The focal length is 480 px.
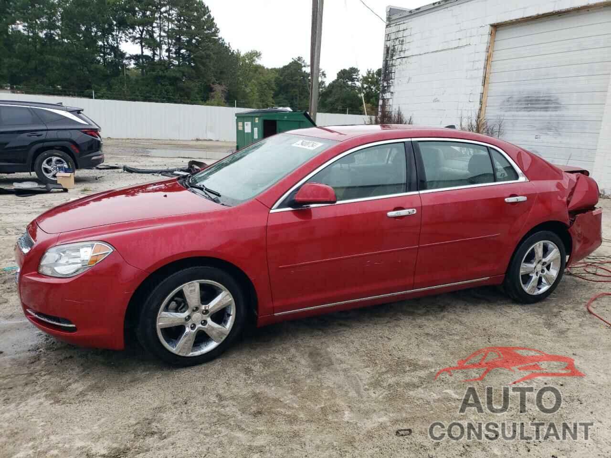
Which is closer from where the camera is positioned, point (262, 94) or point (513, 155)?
point (513, 155)

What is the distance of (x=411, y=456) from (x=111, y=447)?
4.96 ft

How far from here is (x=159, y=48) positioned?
166 ft

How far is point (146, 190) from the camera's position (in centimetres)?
389

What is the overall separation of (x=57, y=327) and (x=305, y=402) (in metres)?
1.59

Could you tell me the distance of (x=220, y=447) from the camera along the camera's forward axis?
8.10 feet

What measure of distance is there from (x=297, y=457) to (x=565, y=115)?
1081 centimetres

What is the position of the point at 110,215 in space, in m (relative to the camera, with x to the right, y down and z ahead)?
(-1.29, -0.09, 3.21)

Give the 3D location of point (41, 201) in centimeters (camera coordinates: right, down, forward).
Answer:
(-460, -48, 846)

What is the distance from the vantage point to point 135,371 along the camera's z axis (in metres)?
3.17

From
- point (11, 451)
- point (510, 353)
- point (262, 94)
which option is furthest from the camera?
point (262, 94)

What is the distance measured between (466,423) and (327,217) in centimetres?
155

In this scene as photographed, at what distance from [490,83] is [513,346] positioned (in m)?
10.7

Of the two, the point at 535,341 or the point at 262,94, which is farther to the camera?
the point at 262,94

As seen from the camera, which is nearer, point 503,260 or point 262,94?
point 503,260

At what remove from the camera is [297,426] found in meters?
2.65

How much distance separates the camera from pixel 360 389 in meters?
3.03

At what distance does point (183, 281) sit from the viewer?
3031 mm

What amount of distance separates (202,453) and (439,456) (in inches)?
46.9

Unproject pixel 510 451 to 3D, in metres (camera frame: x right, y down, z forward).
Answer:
(1.06, 1.15, 2.51)

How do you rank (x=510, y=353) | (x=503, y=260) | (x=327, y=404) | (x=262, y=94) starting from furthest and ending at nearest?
(x=262, y=94), (x=503, y=260), (x=510, y=353), (x=327, y=404)

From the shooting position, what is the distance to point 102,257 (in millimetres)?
2885

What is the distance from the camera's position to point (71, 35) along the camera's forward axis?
47.3 metres
